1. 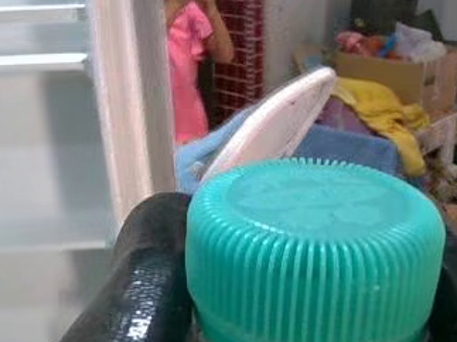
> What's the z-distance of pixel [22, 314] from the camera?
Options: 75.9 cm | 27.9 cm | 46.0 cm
75.9 cm
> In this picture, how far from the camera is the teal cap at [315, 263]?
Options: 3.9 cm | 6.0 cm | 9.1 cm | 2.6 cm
6.0 cm
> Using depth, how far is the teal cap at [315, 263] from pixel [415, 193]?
2.2 cm
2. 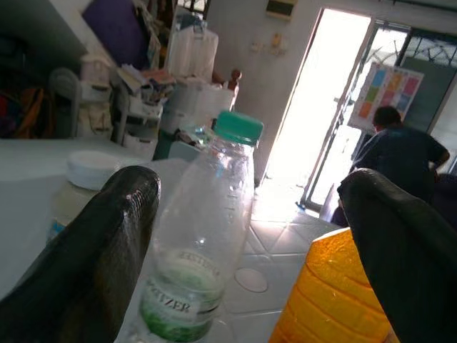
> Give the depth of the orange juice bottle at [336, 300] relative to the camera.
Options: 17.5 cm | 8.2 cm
17.5 cm
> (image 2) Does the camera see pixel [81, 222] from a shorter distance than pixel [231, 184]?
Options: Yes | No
Yes
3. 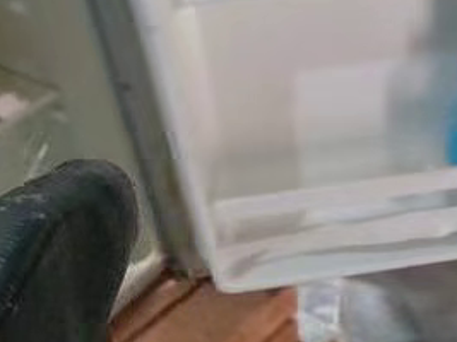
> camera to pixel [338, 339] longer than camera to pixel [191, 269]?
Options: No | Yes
Yes
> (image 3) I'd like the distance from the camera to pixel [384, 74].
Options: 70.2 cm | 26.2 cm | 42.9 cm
70.2 cm
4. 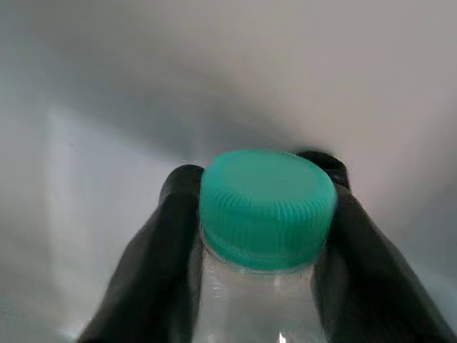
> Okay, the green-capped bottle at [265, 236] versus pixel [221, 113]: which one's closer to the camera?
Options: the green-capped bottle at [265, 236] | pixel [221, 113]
the green-capped bottle at [265, 236]
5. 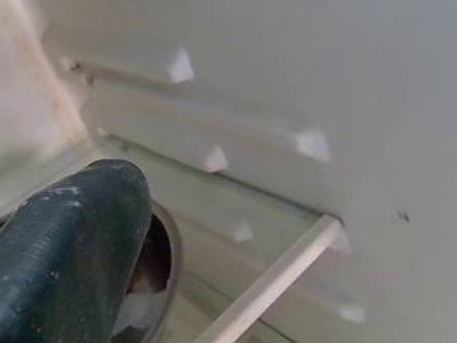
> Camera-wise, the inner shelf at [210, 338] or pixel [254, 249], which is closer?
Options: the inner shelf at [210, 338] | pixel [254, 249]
the inner shelf at [210, 338]
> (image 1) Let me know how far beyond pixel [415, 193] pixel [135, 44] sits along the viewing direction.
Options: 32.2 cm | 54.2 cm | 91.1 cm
54.2 cm
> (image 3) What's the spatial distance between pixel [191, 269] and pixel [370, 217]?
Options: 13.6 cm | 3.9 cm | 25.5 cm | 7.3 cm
25.5 cm
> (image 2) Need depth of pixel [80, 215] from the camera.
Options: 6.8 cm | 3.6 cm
6.8 cm
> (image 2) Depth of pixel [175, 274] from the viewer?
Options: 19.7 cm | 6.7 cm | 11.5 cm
19.7 cm
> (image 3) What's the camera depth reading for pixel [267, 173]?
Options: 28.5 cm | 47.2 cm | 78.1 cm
78.1 cm
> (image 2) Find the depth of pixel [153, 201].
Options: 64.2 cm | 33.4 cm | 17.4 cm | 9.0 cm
9.0 cm
